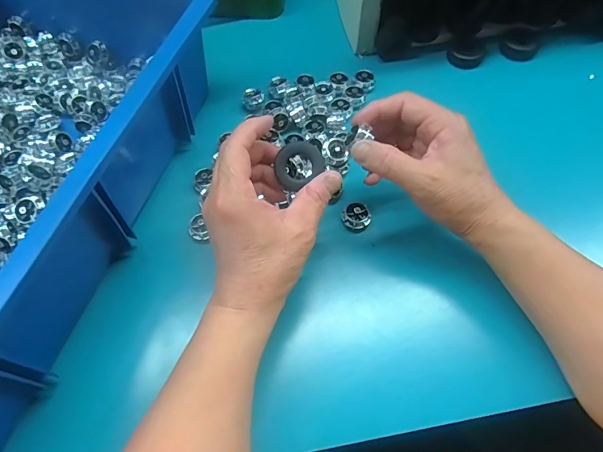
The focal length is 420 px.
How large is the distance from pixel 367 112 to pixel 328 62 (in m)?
0.239

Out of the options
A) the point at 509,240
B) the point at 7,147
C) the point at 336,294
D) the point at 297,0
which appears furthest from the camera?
the point at 297,0

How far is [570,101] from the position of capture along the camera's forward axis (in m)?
0.600

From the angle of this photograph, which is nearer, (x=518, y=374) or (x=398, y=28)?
(x=518, y=374)

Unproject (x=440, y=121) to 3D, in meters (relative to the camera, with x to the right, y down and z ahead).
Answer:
(0.099, -0.076, 0.313)

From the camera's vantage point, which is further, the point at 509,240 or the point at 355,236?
the point at 355,236

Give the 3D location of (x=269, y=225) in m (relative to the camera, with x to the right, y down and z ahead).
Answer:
(-0.022, -0.001, 0.277)

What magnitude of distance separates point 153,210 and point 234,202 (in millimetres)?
168

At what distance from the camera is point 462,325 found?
0.341 metres

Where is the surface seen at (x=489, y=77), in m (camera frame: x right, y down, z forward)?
(0.228, -0.181, 0.533)

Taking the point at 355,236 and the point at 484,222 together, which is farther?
the point at 355,236

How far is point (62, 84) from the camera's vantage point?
43.8 cm

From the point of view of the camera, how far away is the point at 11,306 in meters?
0.237

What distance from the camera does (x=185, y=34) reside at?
1.148ft

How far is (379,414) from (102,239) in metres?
0.253

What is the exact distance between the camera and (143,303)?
0.398 meters

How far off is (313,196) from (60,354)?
22.9 centimetres

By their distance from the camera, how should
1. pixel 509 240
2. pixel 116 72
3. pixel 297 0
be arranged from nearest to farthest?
pixel 509 240
pixel 116 72
pixel 297 0

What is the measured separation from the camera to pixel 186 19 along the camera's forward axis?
1.167 feet

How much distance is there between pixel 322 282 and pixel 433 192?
118mm

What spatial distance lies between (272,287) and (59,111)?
32.2cm

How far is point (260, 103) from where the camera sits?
1.468 ft

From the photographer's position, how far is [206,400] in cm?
24.9
